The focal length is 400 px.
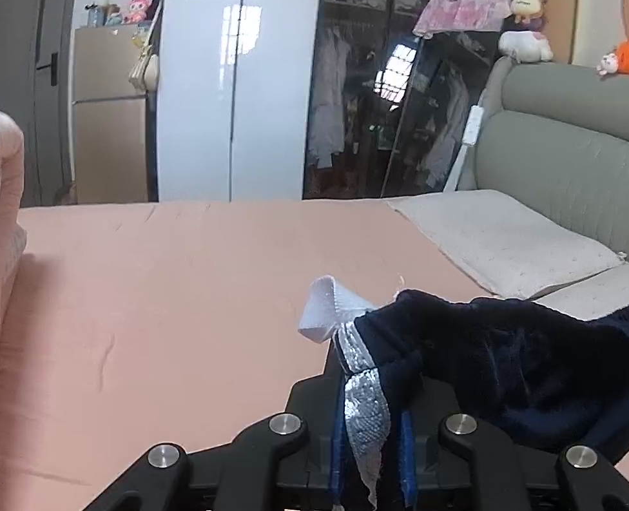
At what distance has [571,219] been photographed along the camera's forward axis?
956 millimetres

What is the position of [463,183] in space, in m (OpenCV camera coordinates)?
(0.588, -0.287, 1.477)

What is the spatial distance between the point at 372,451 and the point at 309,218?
1.066m

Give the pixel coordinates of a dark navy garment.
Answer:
(504, 370)

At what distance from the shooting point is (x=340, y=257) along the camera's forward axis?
2.997 ft

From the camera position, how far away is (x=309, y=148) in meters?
1.968

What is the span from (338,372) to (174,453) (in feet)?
0.153

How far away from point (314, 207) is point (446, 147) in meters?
1.301

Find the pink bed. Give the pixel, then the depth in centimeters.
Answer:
[150,291], 73.0 centimeters

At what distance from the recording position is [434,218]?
1101 mm

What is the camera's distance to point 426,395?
8.8cm

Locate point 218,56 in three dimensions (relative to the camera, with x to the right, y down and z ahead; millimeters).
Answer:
(-473, -910, 1641)

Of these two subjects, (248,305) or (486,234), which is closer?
(248,305)

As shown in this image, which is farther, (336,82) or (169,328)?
(336,82)

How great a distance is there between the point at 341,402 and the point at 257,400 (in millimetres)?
448

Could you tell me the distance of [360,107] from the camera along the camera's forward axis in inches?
76.57

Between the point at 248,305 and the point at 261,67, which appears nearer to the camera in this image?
the point at 248,305

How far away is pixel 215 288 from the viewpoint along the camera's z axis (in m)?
0.759

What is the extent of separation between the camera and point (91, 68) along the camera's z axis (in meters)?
1.547
